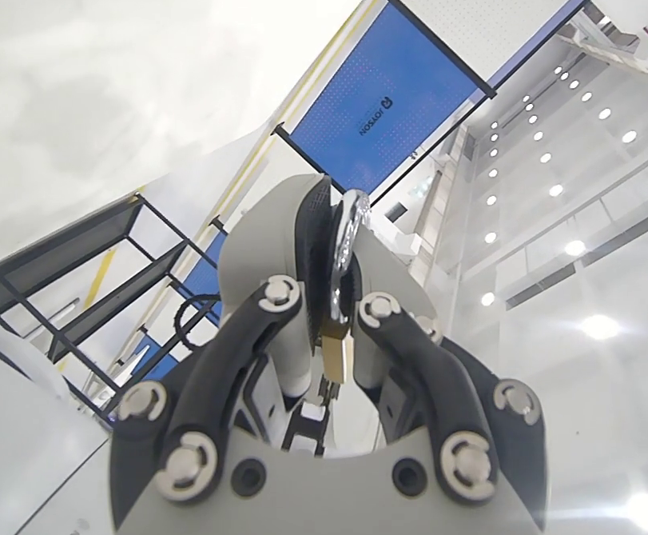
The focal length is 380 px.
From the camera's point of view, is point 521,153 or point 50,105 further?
point 521,153

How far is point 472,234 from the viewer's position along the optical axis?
1107.9cm

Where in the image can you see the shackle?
(351, 236)

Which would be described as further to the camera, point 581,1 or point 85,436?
point 581,1

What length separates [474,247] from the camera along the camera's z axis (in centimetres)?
1085.7

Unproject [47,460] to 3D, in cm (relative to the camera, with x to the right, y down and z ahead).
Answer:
(-28.4, 19.8, 41.2)

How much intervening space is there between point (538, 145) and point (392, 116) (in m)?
9.97

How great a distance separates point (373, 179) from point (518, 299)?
7.76 meters

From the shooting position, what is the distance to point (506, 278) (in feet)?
32.34

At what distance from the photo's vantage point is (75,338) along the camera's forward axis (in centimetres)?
189.4

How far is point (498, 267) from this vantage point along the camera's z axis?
1010.9cm

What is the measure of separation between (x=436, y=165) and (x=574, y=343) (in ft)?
19.62

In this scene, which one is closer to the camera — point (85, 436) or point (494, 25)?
point (85, 436)

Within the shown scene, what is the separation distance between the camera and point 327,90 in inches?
124.23

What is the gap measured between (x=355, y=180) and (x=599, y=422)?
24.791 feet

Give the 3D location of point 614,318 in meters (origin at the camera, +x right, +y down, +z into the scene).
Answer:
(6.205, 1.127, 7.952)

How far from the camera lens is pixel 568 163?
389.50 inches

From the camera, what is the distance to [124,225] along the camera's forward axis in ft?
7.81
